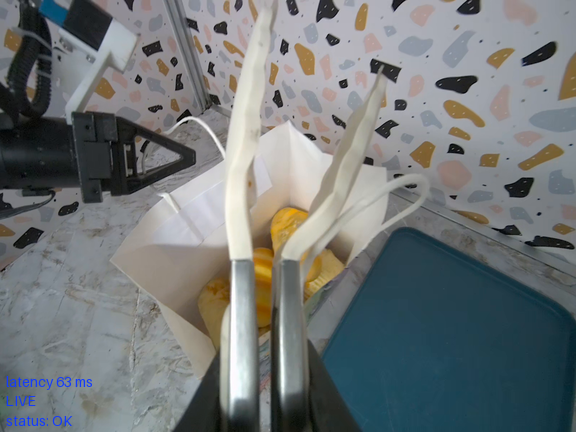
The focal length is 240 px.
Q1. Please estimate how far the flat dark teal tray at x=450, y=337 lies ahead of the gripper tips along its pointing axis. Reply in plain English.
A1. About 17.8 cm along the axis.

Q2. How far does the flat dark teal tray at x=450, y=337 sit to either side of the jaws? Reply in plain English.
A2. Around 27.6 cm to the right.

